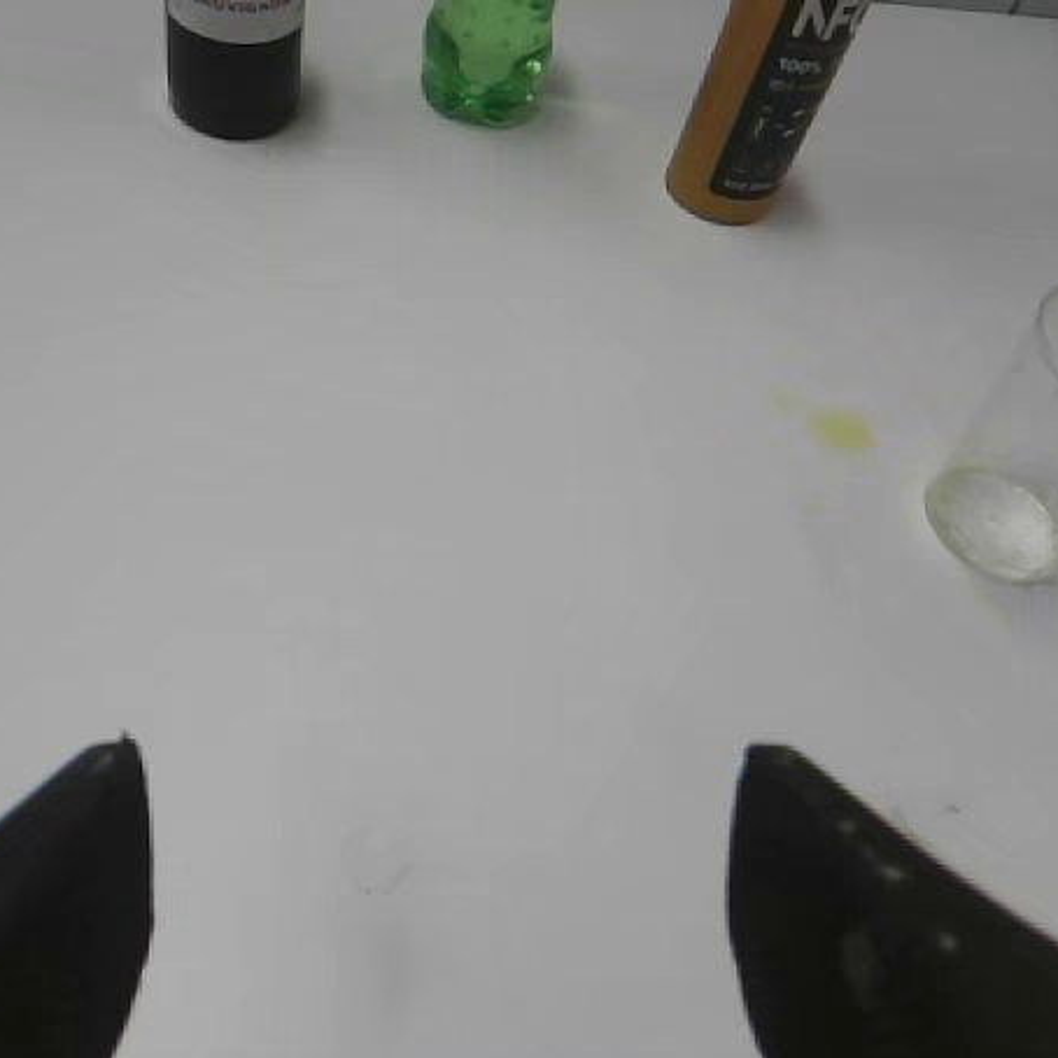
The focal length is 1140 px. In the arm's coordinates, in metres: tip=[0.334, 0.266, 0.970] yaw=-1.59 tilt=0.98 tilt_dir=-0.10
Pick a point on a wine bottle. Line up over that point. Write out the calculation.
Wine bottle: pixel (234, 64)
Spot straight below the gripper: below the picture
Error right in the picture: about -0.062 m
Error up in the picture: about 0.386 m
Picture right, in the arm's axes = (cos(yaw), sin(yaw)) = (cos(-1.59), sin(-1.59)) = (-0.019, -1.000)
Picture up, in the arm's axes = (-sin(yaw), cos(yaw)) = (1.000, -0.019)
Move = error right * picture right + error up * picture up = -0.062 * (-0.019, -1.000) + 0.386 * (1.000, -0.019) = (0.387, 0.055) m
Goal = tip + move = (0.334, 0.266) + (0.387, 0.055) = (0.721, 0.321) m
Distance to move = sqrt(0.387^2 + 0.055^2) = 0.391 m
Lined up already (within 0.02 m)? 0.391 >= 0.02, so no
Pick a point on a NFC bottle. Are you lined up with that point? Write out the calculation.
NFC bottle: pixel (765, 110)
Spot straight below the gripper: below the picture
Error right in the picture: about 0.147 m
Error up in the picture: about 0.353 m
Picture right, in the arm's axes = (cos(yaw), sin(yaw)) = (cos(-1.59), sin(-1.59)) = (-0.019, -1.000)
Picture up, in the arm's axes = (-sin(yaw), cos(yaw)) = (1.000, -0.019)
Move = error right * picture right + error up * picture up = 0.147 * (-0.019, -1.000) + 0.353 * (1.000, -0.019) = (0.350, -0.154) m
Goal = tip + move = (0.334, 0.266) + (0.350, -0.154) = (0.684, 0.112) m
Distance to move = sqrt(0.350^2 + (-0.154)^2) = 0.382 m
Lined up (within 0.02 m)? 0.382 >= 0.02, so no
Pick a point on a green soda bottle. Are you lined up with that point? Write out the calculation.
Green soda bottle: pixel (488, 59)
Spot straight below the gripper: below the picture
Error right in the picture: about 0.044 m
Error up in the picture: about 0.413 m
Picture right, in the arm's axes = (cos(yaw), sin(yaw)) = (cos(-1.59), sin(-1.59)) = (-0.019, -1.000)
Picture up, in the arm's axes = (-sin(yaw), cos(yaw)) = (1.000, -0.019)
Move = error right * picture right + error up * picture up = 0.044 * (-0.019, -1.000) + 0.413 * (1.000, -0.019) = (0.412, -0.052) m
Goal = tip + move = (0.334, 0.266) + (0.412, -0.052) = (0.746, 0.214) m
Distance to move = sqrt(0.412^2 + (-0.052)^2) = 0.415 m
Lined up (within 0.02 m)? 0.415 >= 0.02, so no
